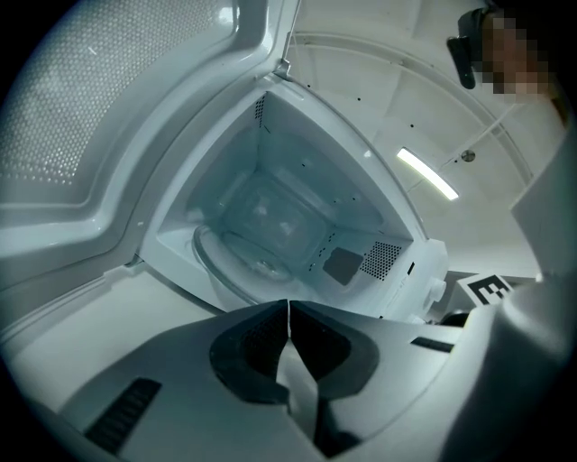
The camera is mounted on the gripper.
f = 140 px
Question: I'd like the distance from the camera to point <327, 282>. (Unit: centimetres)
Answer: 28.6 cm

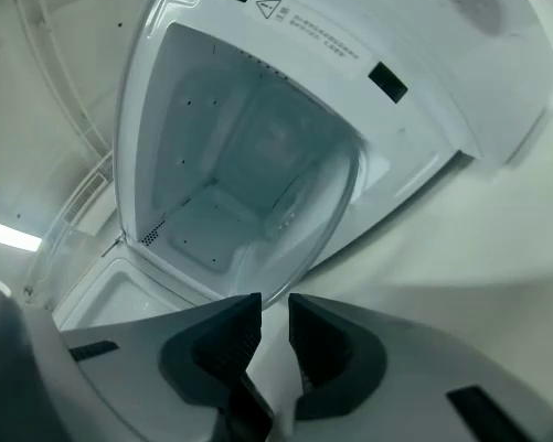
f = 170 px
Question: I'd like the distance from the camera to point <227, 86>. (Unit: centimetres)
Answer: 20.6 cm

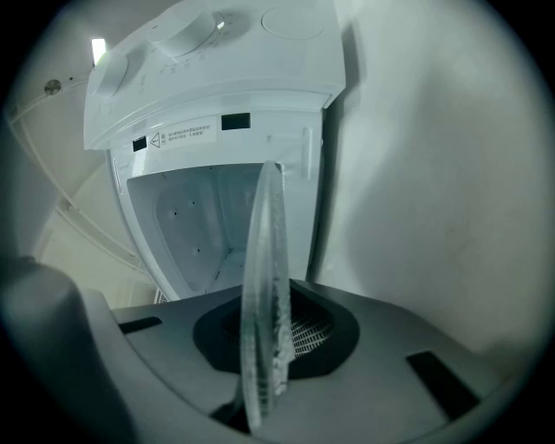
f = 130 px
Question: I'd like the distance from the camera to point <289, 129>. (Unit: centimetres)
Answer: 8.4 cm

